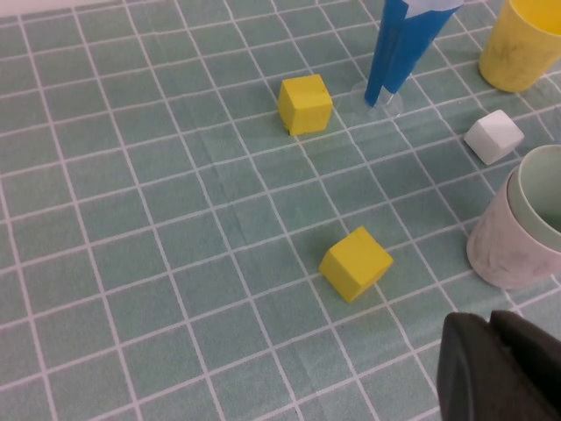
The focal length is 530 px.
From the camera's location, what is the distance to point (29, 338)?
1.191 feet

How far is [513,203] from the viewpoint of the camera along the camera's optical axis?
1.225 feet

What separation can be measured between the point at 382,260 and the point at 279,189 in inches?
4.58

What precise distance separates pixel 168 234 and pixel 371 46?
12.20 inches

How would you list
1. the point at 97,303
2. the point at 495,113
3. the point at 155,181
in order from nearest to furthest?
the point at 97,303 → the point at 155,181 → the point at 495,113

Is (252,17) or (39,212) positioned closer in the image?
(39,212)

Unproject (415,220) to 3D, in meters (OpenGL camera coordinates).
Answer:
(0.115, -0.003, -0.461)

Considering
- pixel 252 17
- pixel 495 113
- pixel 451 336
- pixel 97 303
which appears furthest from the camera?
pixel 252 17

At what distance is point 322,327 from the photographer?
397 millimetres

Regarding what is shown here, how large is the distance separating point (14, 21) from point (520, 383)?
56.5 centimetres

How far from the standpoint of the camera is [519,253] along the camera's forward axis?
387mm

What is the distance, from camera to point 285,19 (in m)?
0.577

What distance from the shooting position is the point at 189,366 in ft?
1.210

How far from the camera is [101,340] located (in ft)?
1.210

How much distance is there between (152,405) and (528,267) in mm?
281

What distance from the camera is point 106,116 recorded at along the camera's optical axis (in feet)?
1.550

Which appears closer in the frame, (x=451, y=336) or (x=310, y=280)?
(x=451, y=336)

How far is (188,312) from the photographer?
0.388 meters

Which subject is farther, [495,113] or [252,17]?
[252,17]

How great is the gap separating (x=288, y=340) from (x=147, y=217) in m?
0.148

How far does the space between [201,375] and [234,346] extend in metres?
0.031

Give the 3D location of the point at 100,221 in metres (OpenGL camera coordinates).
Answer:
(-0.142, -0.003, -0.417)

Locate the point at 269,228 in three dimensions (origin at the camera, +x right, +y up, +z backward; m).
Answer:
(-0.011, -0.009, -0.435)
